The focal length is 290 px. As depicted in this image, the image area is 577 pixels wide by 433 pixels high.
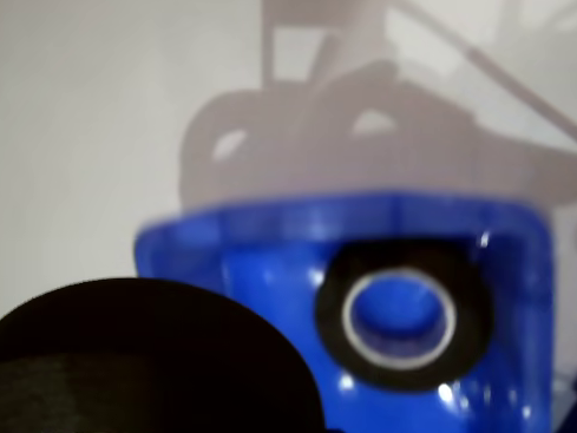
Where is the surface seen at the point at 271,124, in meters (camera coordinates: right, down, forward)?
(-0.011, -0.060, 0.193)

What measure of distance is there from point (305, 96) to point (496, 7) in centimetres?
10.5

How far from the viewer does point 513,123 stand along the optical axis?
0.152 meters

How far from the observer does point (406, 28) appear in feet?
0.510

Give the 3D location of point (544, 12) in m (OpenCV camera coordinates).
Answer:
(0.124, -0.099, 0.136)

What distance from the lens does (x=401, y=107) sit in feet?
0.547

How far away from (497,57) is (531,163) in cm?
5.9

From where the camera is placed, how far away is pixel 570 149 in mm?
147

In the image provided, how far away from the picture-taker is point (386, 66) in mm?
164

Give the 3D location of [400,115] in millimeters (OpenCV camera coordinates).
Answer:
(65, -59, 168)

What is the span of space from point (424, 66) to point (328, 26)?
0.191 ft

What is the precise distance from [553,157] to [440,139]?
0.058 metres

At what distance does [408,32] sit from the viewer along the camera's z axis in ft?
0.510

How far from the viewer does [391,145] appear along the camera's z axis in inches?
6.83

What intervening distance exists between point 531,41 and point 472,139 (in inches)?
2.03

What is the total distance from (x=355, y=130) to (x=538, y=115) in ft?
0.309

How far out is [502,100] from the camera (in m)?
0.151

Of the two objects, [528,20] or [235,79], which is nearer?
[528,20]

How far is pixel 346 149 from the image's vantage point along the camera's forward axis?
0.182m
